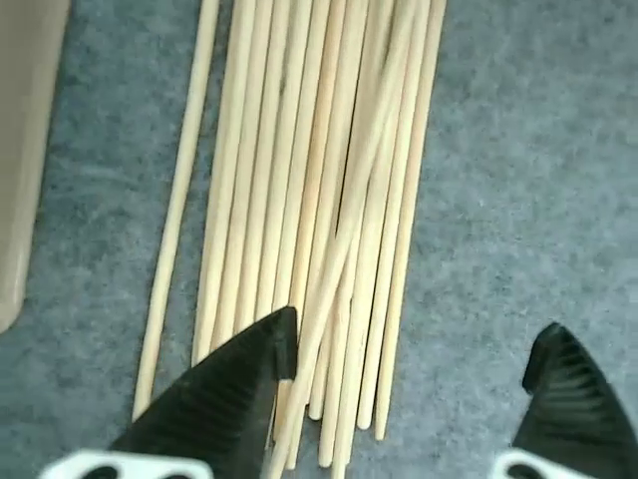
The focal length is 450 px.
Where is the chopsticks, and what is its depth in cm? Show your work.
Pixel: (319, 190)
Opposite edges: (205, 218), (408, 246)
Size in the image = √((408 - 205)² + (246 - 218)²) = 205 px
Actual size ≈ 8.1 cm
Distance = focal length × actual size / size in the image = 450 × 8.1 / 205 = 17.8 cm
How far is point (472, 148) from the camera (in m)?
0.180
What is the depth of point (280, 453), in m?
0.180
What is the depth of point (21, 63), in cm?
16.2
